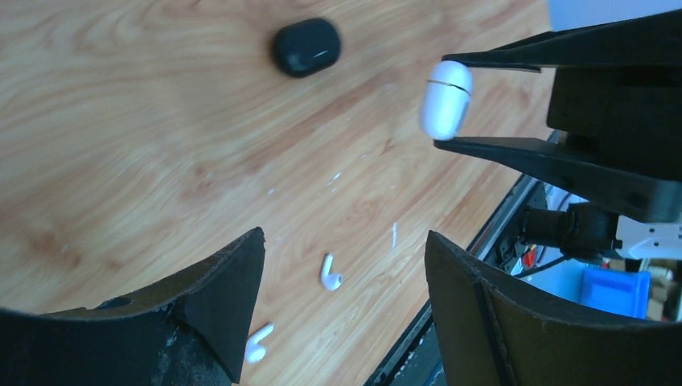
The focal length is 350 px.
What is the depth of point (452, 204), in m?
0.46
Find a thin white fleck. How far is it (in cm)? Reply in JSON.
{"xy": [394, 223], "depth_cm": 38.4}
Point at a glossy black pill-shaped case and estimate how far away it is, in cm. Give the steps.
Pixel: (306, 42)
Opposite edges: (298, 22), (314, 72)
Apparent size = √((314 - 298)² + (72 - 22)²) = 52 px
True size ≈ 3.8 cm
Distance = focal length × true size / apparent size = 350 × 3.8 / 52 = 25.6 cm
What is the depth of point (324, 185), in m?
0.32
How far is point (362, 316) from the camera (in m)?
0.36
